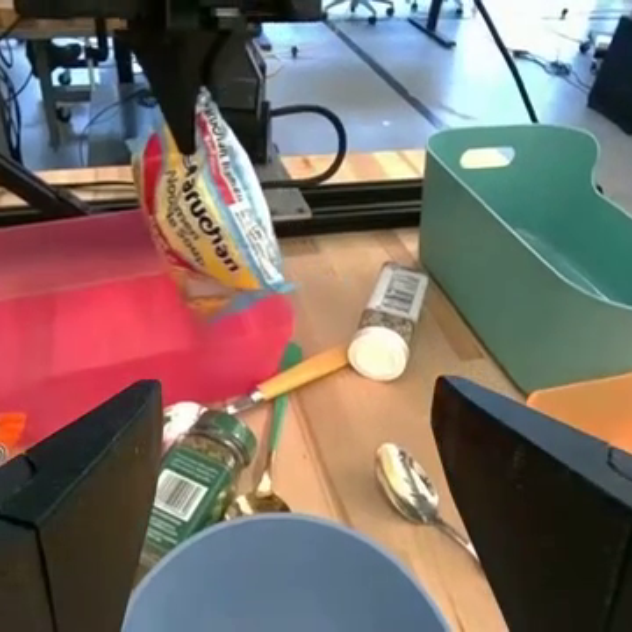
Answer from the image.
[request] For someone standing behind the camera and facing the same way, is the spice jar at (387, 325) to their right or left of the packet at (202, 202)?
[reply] Right
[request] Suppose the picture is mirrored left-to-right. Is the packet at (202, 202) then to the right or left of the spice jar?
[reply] Right
